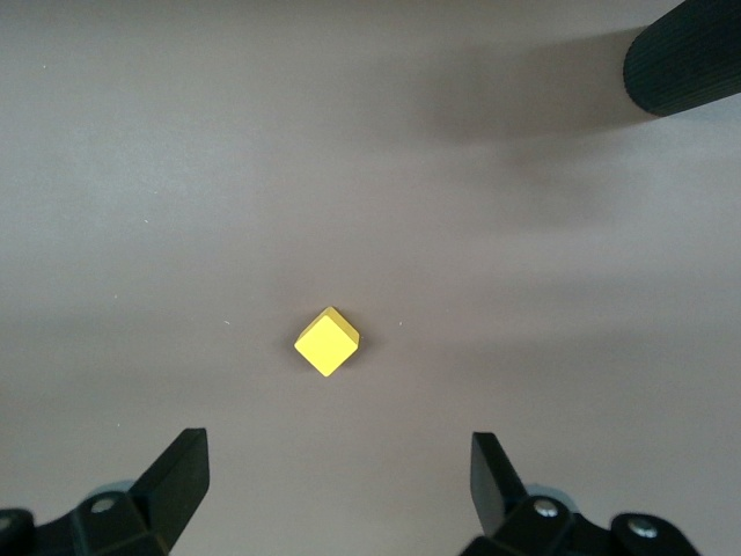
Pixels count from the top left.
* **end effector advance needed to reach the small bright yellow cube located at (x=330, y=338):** 29.5 cm.
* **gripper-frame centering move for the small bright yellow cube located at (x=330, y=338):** Left by 3.0 cm, down by 3.5 cm.
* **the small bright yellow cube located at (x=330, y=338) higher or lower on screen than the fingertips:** Higher.
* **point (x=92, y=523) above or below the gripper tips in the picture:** Below.
